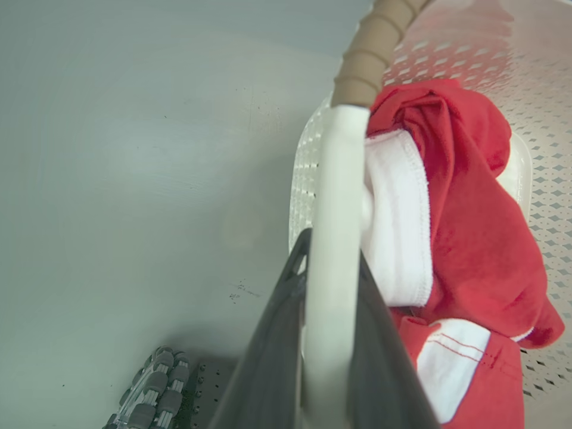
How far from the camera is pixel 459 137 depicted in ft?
0.401

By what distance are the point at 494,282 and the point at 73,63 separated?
1.424ft

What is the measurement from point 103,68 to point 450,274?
398 millimetres

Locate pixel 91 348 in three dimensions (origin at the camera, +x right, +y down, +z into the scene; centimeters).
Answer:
(-24.2, 16.8, 37.8)

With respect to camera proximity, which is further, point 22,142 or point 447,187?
point 22,142

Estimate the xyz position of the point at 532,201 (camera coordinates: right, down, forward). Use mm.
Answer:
(221, -13, 230)

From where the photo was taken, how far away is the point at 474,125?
132 mm

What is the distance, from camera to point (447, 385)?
0.399 feet

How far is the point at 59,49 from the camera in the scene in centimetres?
33.0

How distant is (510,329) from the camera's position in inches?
4.92

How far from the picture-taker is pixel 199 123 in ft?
1.207

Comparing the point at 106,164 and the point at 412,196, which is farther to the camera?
the point at 106,164

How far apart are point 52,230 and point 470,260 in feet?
1.340

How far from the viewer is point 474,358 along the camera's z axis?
12.2 cm

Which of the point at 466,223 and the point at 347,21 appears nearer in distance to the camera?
the point at 466,223

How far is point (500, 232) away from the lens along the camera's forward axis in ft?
0.393

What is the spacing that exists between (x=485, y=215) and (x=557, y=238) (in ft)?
0.588
